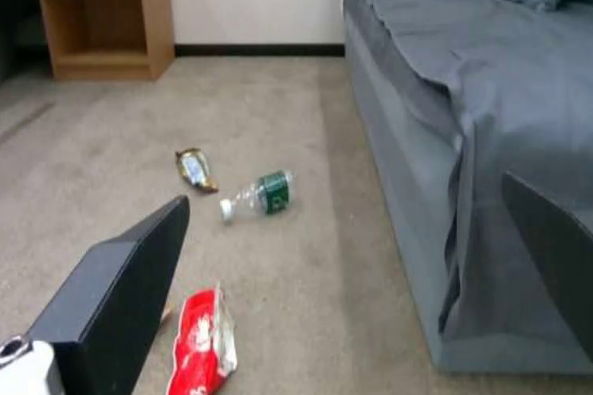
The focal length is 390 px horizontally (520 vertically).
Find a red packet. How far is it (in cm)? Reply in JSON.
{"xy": [205, 360], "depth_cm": 52.9}
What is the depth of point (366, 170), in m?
1.035
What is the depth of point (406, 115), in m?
0.617
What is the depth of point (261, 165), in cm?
105.5
